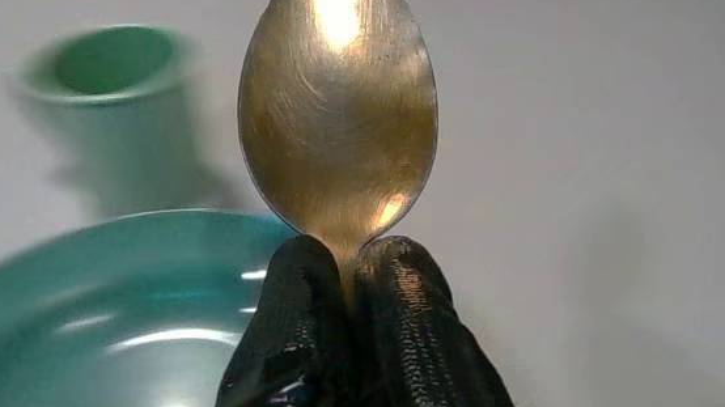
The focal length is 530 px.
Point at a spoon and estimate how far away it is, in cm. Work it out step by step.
Pixel: (336, 85)
Edges: (273, 210), (404, 0)
Span in the image = sqrt((404 - 273)^2 + (210 - 0)^2) = 248 px
Actual span: about 5.4 cm
Depth = focal length * actual span / span in the image = 530 * 5.4 / 248 = 11.5 cm
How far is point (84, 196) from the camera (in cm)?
28.7
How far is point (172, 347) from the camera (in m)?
0.205
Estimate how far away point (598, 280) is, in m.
0.239
